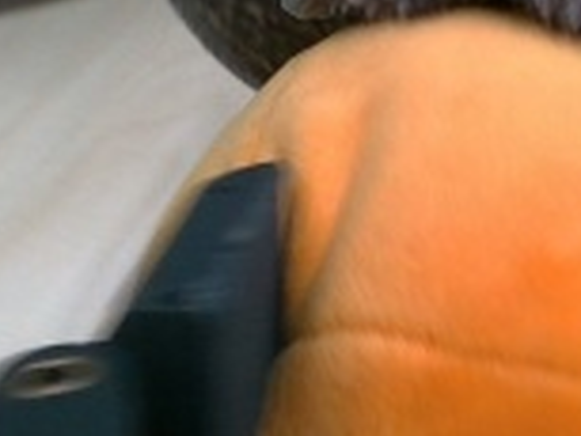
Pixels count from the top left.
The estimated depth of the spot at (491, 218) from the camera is 8.5 cm.
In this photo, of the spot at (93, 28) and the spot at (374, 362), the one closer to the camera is the spot at (374, 362).
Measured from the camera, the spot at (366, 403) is 8.1 cm away.
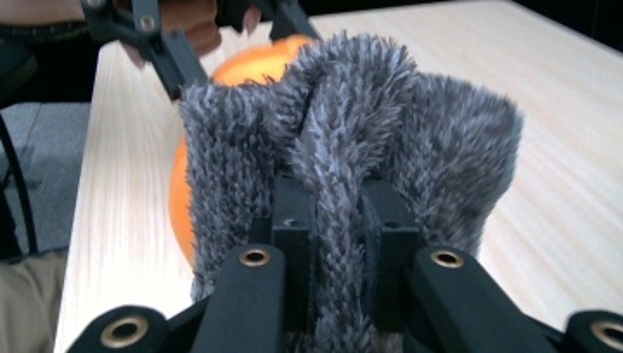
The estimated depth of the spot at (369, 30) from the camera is 50.7 cm.
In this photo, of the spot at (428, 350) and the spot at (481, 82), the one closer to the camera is the spot at (428, 350).
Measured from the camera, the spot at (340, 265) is 7.8 cm away.
